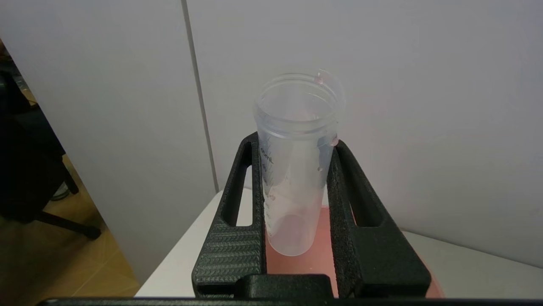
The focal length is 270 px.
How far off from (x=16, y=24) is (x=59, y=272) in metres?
1.10

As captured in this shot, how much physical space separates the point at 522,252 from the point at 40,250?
1.58 m

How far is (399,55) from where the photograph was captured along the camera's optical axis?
8.55 inches

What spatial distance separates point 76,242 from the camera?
1.22 metres

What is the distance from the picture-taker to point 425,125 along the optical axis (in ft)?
0.80

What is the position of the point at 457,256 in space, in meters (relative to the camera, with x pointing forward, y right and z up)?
(0.289, 0.202, -0.112)

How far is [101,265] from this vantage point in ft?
3.68

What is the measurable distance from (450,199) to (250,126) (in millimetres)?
223

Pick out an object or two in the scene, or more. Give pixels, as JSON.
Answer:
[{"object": "clear graduated test tube", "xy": [292, 179]}]

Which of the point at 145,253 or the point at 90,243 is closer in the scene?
the point at 145,253

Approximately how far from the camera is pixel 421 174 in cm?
27.2

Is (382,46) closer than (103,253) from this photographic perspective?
Yes

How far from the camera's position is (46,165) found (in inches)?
36.08

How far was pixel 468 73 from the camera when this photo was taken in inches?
8.16

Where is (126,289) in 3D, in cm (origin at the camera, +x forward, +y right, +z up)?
(103.0, -54.0, -52.4)

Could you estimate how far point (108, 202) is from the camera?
62.3 cm

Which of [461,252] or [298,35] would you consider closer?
[298,35]

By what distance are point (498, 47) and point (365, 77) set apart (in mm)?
91
